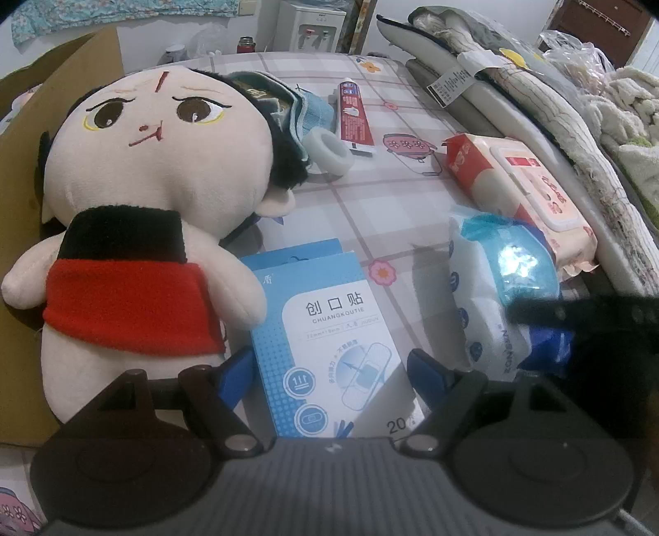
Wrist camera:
[request] Tell me which of pixel column 143, row 90 and pixel column 559, row 260 is more distant from the lens. Reply in plain English.
[reply] Pixel column 559, row 260, it's more distant.
[request] Based on this photo, what's the distance between pixel column 444, row 345 and pixel column 259, row 299? Reply in plain English.
[reply] I'd say 132 mm.
[request] I want to know how far pixel column 232, row 246 is from the camera. Reply in plain English.
[reply] Estimated at 200 mm.
[request] Estimate depth: pixel column 154, row 98. Reply in plain English.
[reply] Roughly 110 mm from the viewpoint.
[request] More than 300 mm between the camera and pixel column 259, row 299? Reply YES or NO.
[reply] NO
[request] Which has the larger depth value, pixel column 555, row 202 or pixel column 444, row 345? Reply in plain English.
[reply] Pixel column 555, row 202 is the farther one.
